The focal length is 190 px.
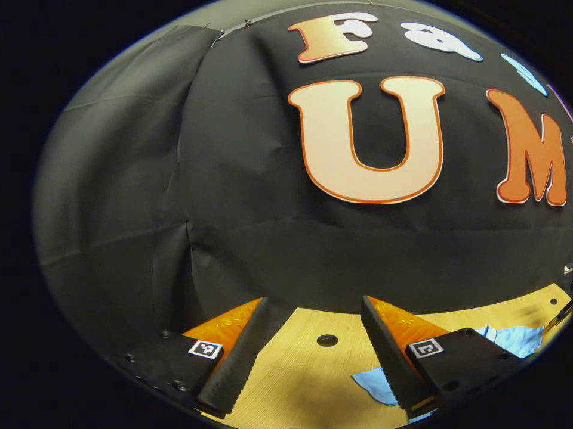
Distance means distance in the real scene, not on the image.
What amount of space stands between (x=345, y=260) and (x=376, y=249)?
85 mm

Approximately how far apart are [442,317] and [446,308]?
0.130 ft

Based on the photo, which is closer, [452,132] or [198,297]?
[452,132]

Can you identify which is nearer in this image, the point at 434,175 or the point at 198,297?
the point at 434,175

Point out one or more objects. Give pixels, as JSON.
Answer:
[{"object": "blue shirt", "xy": [379, 381]}]

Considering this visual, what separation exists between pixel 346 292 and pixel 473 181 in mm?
451

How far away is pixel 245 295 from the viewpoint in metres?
0.522

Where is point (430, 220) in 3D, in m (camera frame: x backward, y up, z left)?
(-0.312, -0.012, -0.295)

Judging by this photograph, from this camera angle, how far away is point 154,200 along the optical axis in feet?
1.355

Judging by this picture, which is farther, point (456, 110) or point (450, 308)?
point (450, 308)

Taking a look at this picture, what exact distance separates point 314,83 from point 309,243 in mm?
462

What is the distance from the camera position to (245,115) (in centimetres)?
43.7

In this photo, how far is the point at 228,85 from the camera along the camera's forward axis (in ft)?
1.363

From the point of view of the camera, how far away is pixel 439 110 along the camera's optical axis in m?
0.234

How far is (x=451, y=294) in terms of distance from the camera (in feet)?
1.050

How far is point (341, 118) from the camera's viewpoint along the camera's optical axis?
1.140ft

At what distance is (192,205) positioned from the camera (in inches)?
18.30

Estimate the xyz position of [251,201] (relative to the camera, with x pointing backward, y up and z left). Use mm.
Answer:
(-474, 36, 89)
